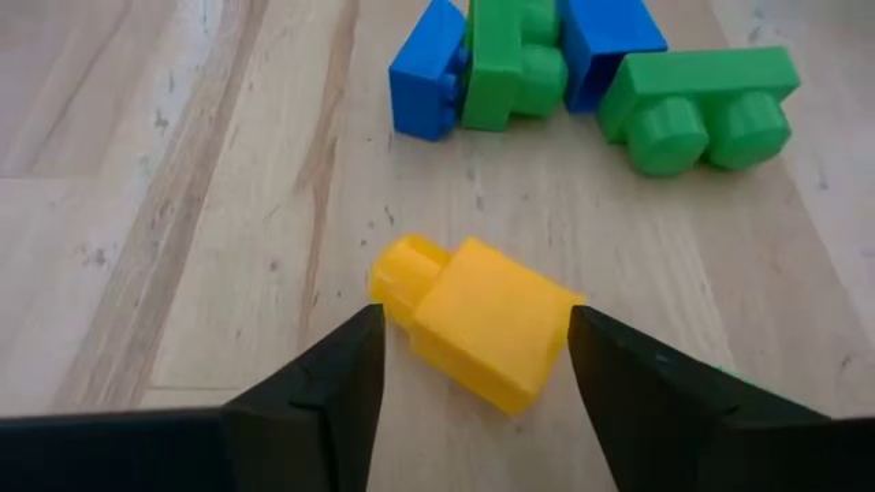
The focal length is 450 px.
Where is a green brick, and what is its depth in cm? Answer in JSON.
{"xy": [691, 103], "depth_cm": 15.9}
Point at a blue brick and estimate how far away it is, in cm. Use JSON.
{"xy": [427, 69], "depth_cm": 15.8}
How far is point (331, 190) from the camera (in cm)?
16.8
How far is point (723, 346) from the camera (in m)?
0.142
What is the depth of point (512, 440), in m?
0.129
